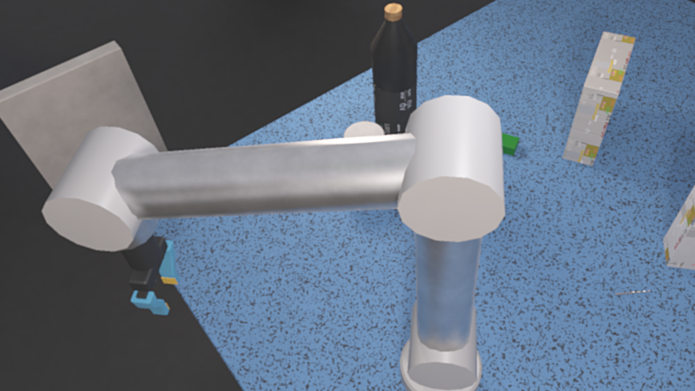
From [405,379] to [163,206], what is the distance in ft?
1.563

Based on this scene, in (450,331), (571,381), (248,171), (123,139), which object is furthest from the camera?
(571,381)

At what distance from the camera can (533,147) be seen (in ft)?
3.955

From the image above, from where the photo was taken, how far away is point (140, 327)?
1.888m

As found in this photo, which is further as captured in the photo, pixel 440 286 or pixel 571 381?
pixel 571 381

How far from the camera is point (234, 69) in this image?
8.967 ft

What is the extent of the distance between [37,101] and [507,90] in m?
1.419

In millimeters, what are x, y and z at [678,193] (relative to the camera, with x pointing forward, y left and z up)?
(1099, -632, 4)

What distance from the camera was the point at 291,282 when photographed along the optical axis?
3.413ft

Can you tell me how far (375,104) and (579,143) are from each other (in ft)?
1.342

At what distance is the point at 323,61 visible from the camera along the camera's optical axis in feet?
8.920

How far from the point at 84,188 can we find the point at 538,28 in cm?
123.1

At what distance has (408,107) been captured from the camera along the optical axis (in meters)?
1.153

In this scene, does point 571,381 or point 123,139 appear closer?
point 123,139

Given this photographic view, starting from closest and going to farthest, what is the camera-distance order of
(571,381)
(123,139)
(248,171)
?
1. (248,171)
2. (123,139)
3. (571,381)

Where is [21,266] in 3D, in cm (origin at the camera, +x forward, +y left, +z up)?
(208.6, 117.7, -25.6)

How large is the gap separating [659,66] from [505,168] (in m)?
0.497

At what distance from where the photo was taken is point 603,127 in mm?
1081

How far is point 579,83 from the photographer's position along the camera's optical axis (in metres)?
1.320

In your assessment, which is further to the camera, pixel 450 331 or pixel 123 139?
pixel 450 331

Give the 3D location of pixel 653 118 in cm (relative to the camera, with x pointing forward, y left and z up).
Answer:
(123.0, -65.4, 16.3)

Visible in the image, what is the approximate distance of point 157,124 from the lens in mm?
2523

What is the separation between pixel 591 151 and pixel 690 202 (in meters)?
0.238
